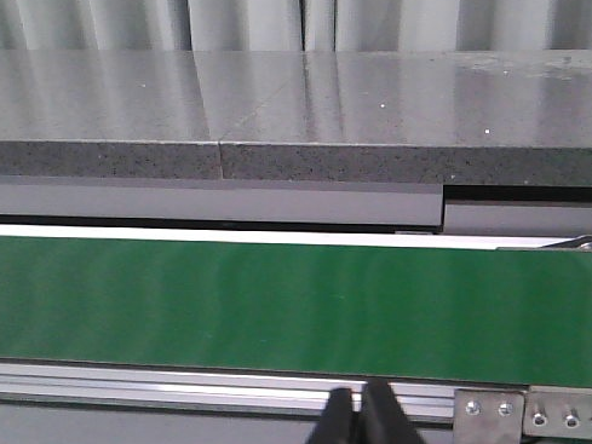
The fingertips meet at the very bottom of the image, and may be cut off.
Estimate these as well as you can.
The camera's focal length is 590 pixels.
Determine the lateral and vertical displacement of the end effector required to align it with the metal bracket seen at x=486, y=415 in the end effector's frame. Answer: Right by 2.4 inches, down by 3.8 inches.
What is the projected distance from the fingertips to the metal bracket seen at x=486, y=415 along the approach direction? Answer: Roughly 5.7 inches.
